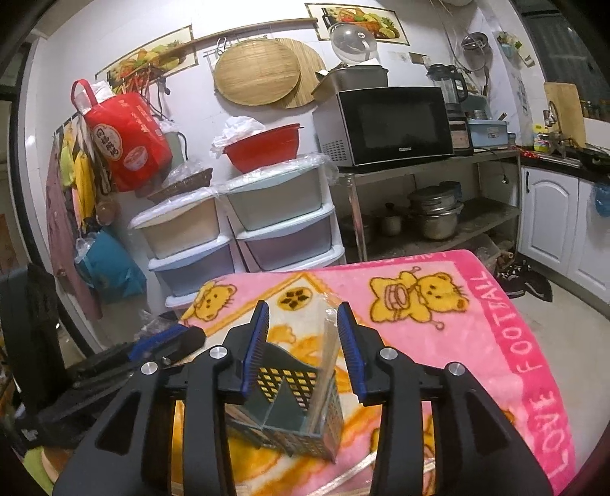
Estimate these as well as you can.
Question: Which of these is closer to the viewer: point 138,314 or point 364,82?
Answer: point 364,82

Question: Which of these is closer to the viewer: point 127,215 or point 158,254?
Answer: point 158,254

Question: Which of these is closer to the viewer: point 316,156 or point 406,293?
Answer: point 406,293

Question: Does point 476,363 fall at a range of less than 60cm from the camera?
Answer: yes

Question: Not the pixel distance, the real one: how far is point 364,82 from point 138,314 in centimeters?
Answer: 147.7cm

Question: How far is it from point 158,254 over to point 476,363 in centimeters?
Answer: 93.2cm

